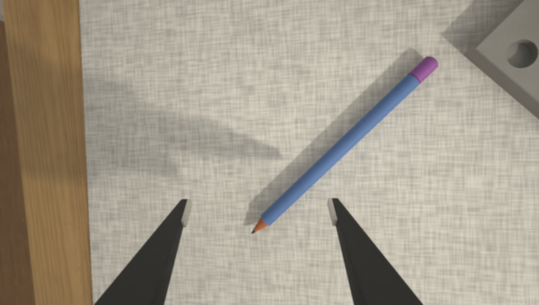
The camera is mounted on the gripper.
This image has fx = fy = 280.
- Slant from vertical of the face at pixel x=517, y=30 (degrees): 90 degrees
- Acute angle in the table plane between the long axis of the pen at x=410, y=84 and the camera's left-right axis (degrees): 45 degrees
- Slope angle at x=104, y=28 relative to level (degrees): 0 degrees
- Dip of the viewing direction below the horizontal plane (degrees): 81 degrees
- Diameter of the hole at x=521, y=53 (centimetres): 1.5 cm
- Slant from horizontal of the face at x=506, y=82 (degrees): 90 degrees
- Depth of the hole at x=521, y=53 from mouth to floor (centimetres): 0.6 cm
